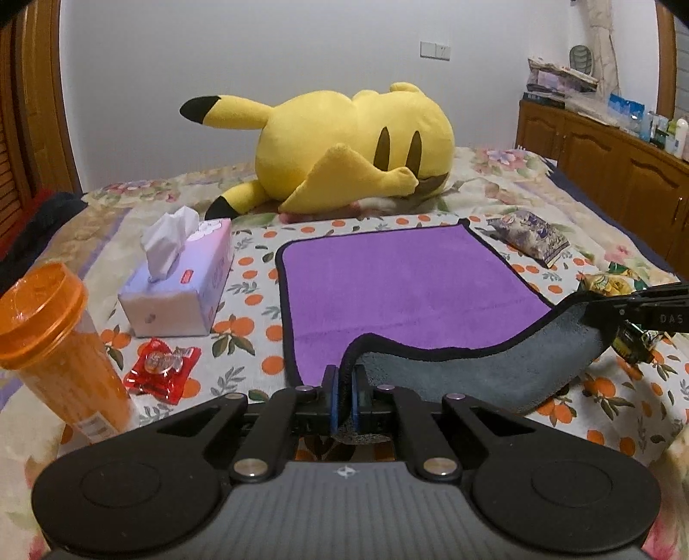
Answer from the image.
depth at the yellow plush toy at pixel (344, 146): 0.42 metres
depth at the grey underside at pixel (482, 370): 0.20 metres
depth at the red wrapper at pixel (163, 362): 0.24 metres
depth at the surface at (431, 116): 0.50 metres
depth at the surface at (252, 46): 1.08 metres
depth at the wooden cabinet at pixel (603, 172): 1.01 metres
